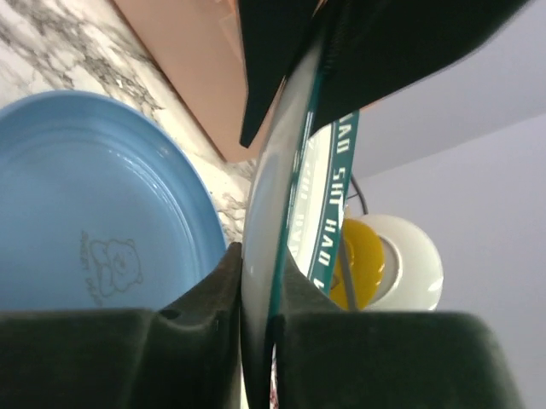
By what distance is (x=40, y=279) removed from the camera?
0.161 m

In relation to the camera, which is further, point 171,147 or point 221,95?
point 221,95

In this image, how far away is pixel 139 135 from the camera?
9.31 inches

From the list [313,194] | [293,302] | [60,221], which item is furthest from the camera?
[313,194]

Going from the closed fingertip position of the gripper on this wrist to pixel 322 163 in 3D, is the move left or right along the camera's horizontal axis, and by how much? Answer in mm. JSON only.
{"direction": "right", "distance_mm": 38}

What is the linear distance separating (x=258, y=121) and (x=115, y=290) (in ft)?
0.500

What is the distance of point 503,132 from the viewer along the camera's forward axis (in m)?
0.808

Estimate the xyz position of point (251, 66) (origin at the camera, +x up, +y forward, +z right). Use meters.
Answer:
(0.034, 0.081, -0.006)

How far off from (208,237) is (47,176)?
5.21 inches

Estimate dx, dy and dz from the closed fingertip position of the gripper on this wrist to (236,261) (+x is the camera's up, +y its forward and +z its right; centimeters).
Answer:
(0.0, -3.2, -0.7)

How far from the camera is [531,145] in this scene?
0.759 m

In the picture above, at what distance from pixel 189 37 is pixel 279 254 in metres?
0.320

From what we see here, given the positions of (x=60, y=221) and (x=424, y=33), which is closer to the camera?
(x=424, y=33)

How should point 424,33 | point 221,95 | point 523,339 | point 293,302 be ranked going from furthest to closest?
point 523,339, point 221,95, point 293,302, point 424,33

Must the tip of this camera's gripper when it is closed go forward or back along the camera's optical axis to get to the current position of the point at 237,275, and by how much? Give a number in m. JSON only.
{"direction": "back", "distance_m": 0.045}

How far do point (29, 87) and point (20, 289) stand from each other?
13.9 cm

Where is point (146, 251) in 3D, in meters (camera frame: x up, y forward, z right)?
(-0.031, 0.230, -0.089)

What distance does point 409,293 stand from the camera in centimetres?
39.1

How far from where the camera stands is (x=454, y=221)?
0.758m

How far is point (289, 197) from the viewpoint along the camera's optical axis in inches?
3.05

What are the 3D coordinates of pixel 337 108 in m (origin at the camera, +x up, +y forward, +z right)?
(0.025, 0.085, 0.016)

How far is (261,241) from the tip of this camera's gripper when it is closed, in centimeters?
6.6

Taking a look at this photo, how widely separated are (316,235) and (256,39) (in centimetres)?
17.0

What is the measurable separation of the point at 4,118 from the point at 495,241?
31.82 inches

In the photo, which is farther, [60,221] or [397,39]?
[60,221]

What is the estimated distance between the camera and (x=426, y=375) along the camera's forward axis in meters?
0.030

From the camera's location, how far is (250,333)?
0.086 meters
